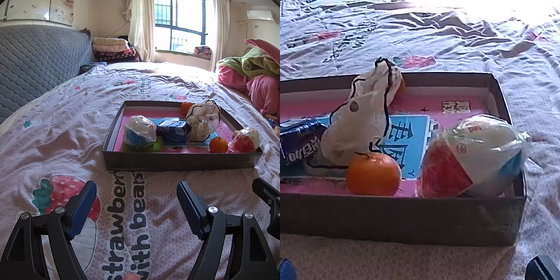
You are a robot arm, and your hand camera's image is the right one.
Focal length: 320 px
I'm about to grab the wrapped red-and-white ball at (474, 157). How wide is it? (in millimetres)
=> 61 mm.
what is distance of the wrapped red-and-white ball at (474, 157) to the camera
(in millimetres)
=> 173 mm.
